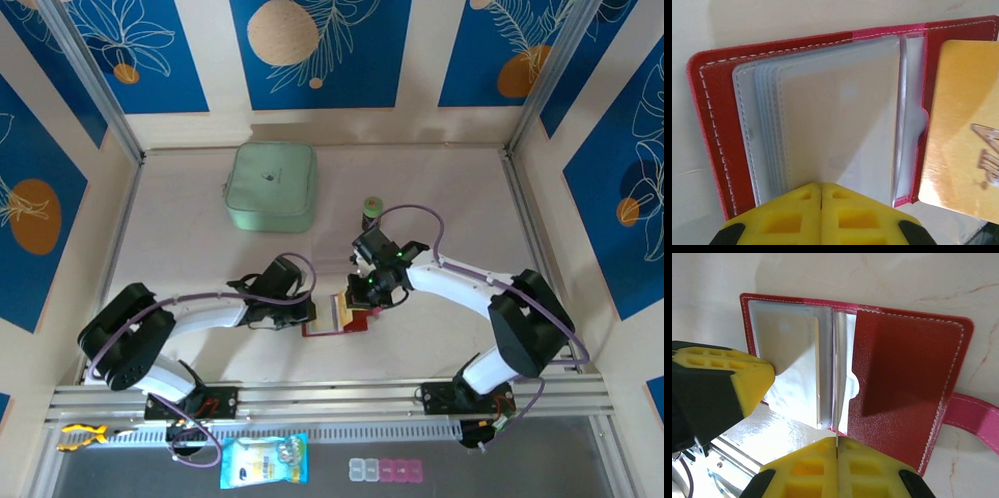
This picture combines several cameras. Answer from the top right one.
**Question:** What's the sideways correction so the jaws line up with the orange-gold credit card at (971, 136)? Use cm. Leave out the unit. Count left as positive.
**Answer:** -6.8

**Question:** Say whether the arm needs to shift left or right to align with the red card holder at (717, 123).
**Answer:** left

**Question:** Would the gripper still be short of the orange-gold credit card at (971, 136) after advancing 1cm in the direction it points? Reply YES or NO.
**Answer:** YES

